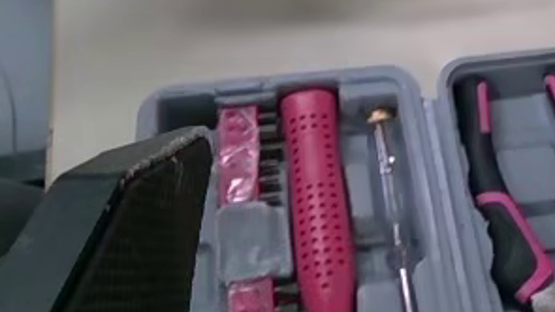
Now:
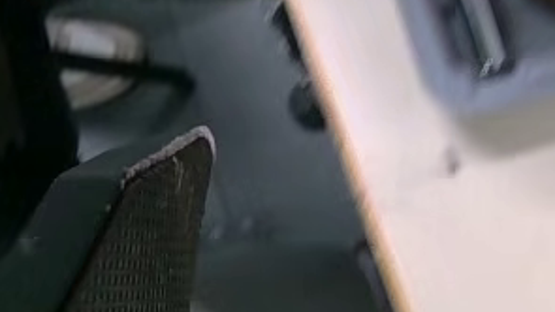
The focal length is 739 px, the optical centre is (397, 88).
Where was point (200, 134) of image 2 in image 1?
on the gripper
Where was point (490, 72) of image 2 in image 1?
out of view
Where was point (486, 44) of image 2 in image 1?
out of view
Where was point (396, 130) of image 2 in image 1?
out of view
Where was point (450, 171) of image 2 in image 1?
out of view
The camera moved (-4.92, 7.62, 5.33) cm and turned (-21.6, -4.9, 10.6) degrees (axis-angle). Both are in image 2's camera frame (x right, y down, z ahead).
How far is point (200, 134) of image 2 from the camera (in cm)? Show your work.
Same point in image 1: it moves with the camera, so can't triangulate
Estimated depth ~ 10.0 cm
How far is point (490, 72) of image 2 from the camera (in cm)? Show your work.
Same point in image 1: out of view, so can't triangulate
Estimated depth ~ 21.6 cm
